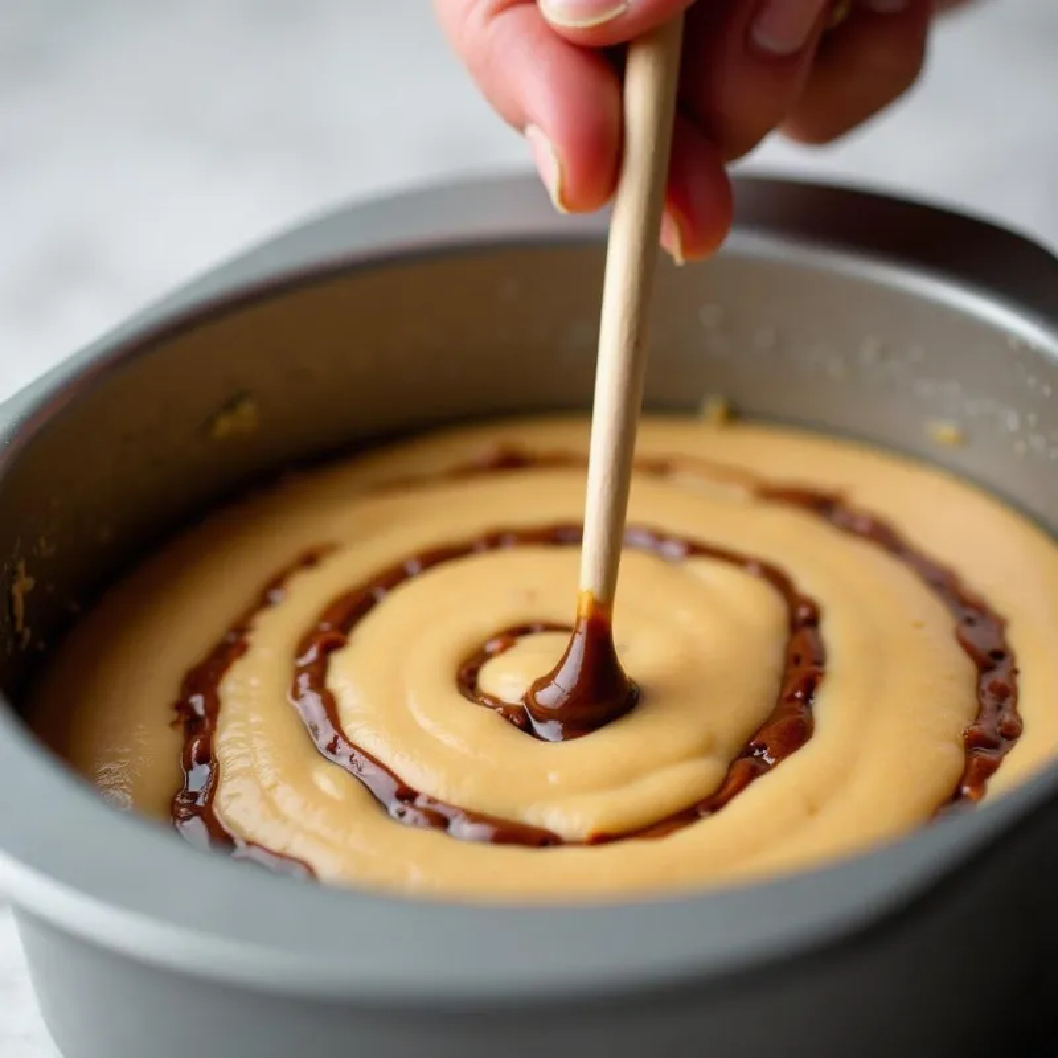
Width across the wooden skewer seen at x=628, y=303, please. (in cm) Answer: 0.7 cm
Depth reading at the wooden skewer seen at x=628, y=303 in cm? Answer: 41.3 cm
